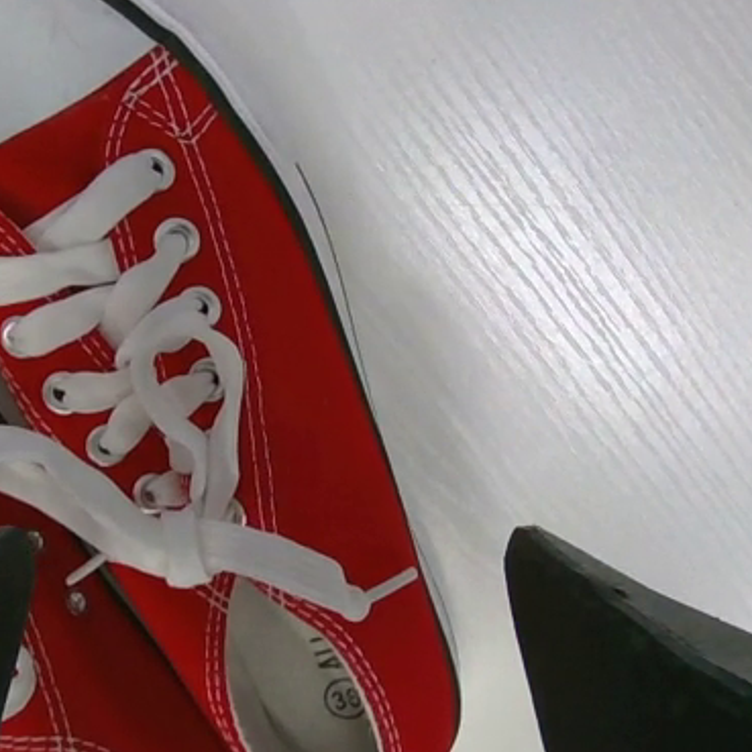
The left/right gap between the gripper fingers and the red shoe @ 68,151 measures 43 mm left.
To be level with the red shoe @ 68,151, the gripper must still advance 77 mm.
